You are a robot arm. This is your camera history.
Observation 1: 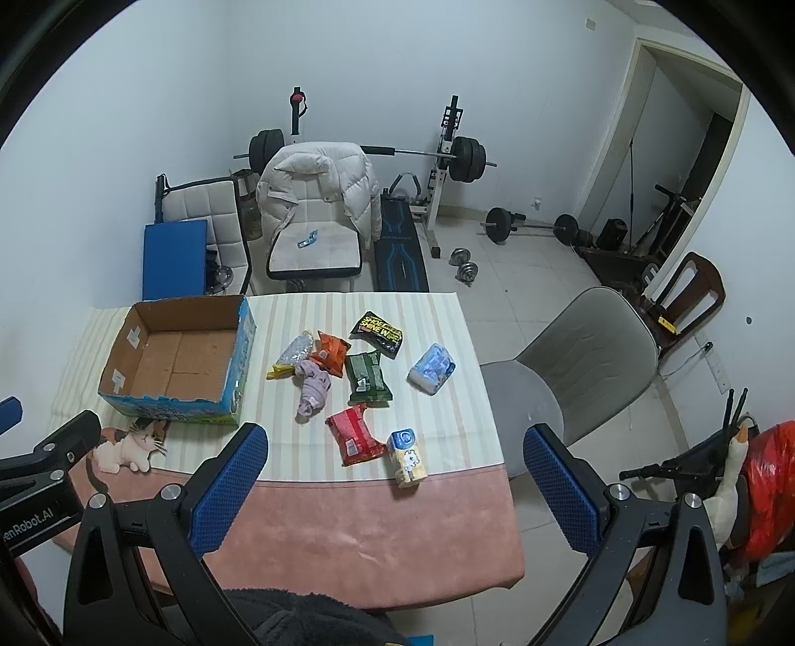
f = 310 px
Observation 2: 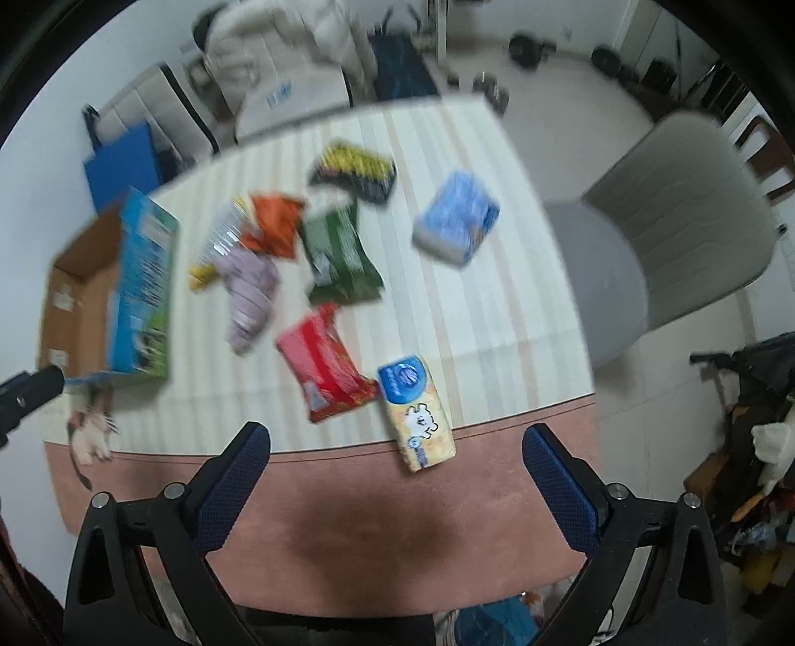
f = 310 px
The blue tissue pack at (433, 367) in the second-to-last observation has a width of 7.4 cm.
